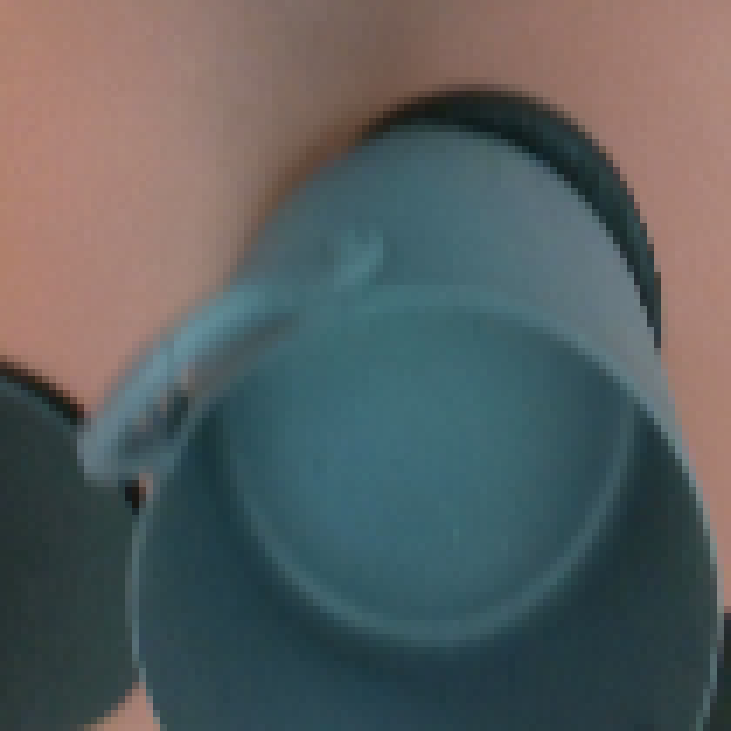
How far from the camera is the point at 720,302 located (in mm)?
244

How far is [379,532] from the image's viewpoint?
0.258 meters

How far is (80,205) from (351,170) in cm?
7.7

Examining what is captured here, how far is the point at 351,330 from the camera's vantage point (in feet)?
0.778

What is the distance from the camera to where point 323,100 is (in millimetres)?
224

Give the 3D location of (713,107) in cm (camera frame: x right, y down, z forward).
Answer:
(9.1, -5.1, 22.4)

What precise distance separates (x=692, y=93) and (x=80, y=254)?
16.7cm

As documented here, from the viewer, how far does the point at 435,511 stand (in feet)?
0.841

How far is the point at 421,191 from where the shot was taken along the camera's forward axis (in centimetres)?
19.4

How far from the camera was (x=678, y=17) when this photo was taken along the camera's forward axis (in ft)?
0.718

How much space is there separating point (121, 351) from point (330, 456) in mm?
65

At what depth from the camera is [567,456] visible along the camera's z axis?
24.8 centimetres

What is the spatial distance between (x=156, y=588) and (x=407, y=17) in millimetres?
126

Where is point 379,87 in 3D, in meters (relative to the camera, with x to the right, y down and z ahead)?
(0.004, -0.055, 0.224)

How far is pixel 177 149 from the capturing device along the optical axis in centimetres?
22.3

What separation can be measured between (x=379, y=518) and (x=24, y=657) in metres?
0.121

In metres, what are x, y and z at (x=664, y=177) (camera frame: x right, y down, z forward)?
(0.080, -0.038, 0.229)
